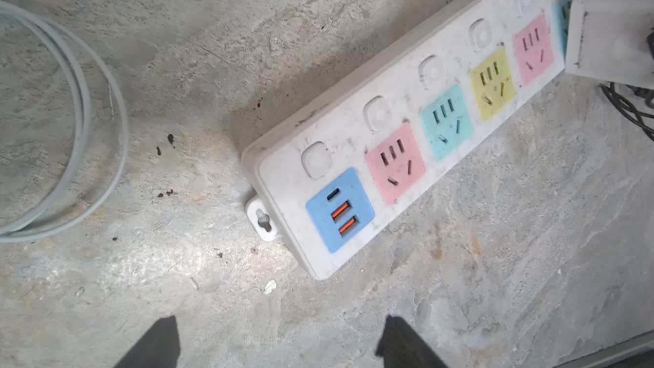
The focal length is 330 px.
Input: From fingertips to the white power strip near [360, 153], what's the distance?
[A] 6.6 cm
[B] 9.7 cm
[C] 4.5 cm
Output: [B] 9.7 cm
